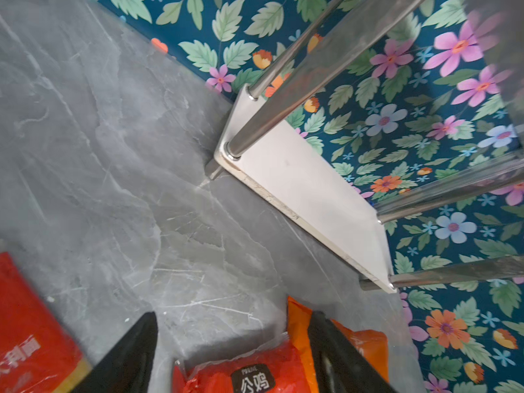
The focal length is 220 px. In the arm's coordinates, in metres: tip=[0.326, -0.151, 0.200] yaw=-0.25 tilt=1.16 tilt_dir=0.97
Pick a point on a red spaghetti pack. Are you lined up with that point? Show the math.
Red spaghetti pack: pixel (3, 344)
Where the gripper would land, going straight down: (123, 336)
Gap right in the image ≈ -0.087 m
Gap up in the image ≈ -0.007 m
Image right, in the arm's axes = (cos(yaw), sin(yaw)) = (cos(-0.25), sin(-0.25)) = (0.969, -0.247)
Image up, in the arm's axes = (-sin(yaw), cos(yaw)) = (0.247, 0.969)
Move = gap right × image right + gap up × image up = -0.087 × (0.969, -0.247) + (-0.007) × (0.247, 0.969) = (-0.086, 0.015) m
New position = tip + move = (0.326, -0.151) + (-0.086, 0.015) = (0.240, -0.136) m
Length of the move = √((-0.086)² + 0.015²) = 0.087 m
Lined up (within 0.02 m)? 0.087 ≥ 0.02, so no
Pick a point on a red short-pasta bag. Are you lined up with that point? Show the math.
Red short-pasta bag: pixel (264, 370)
Where the gripper would land, going straight down: (123, 336)
Gap right in the image ≈ 0.145 m
Gap up in the image ≈ -0.030 m
Image right, in the arm's axes = (cos(yaw), sin(yaw)) = (cos(-0.25), sin(-0.25)) = (0.969, -0.247)
Image up, in the arm's axes = (-sin(yaw), cos(yaw)) = (0.247, 0.969)
Move = gap right × image right + gap up × image up = 0.145 × (0.969, -0.247) + (-0.030) × (0.247, 0.969) = (0.133, -0.065) m
New position = tip + move = (0.326, -0.151) + (0.133, -0.065) = (0.459, -0.216) m
Length of the move = √(0.133² + (-0.065)²) = 0.148 m
Lined up (within 0.02 m)? 0.148 ≥ 0.02, so no
